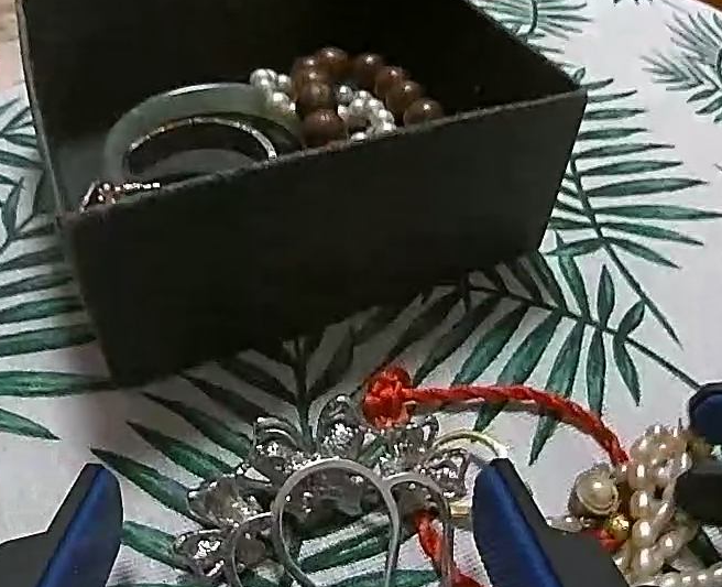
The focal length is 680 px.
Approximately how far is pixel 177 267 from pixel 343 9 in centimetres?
15.0

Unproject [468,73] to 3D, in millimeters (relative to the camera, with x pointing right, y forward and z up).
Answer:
(34, 199, 67)

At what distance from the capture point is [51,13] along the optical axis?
0.632ft

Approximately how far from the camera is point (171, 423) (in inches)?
5.98

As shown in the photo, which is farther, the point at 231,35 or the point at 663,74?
the point at 663,74

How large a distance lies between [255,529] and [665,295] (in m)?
0.138

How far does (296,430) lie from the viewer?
6.05 inches

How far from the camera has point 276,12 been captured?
23.1 centimetres

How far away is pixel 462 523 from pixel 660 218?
13.5 centimetres

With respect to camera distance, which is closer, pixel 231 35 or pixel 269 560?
pixel 269 560

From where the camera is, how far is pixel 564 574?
85 millimetres

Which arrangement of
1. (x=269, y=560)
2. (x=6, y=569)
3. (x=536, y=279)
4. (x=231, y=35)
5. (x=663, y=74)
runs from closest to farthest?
1. (x=6, y=569)
2. (x=269, y=560)
3. (x=536, y=279)
4. (x=231, y=35)
5. (x=663, y=74)

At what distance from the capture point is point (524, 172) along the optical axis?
6.59 inches

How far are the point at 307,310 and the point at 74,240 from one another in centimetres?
6.4

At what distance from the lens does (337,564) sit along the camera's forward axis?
132 millimetres

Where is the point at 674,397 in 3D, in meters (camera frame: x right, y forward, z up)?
(0.085, 0.167, -0.027)

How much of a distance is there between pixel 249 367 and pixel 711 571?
12.2cm

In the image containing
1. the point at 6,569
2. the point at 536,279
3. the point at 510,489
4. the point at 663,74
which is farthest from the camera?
the point at 663,74

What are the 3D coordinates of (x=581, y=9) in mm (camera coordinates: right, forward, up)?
(121, 328, 151)

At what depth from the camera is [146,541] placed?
132 mm

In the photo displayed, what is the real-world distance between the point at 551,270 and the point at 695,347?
0.049m

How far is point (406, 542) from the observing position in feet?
0.451

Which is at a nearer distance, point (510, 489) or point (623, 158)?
point (510, 489)
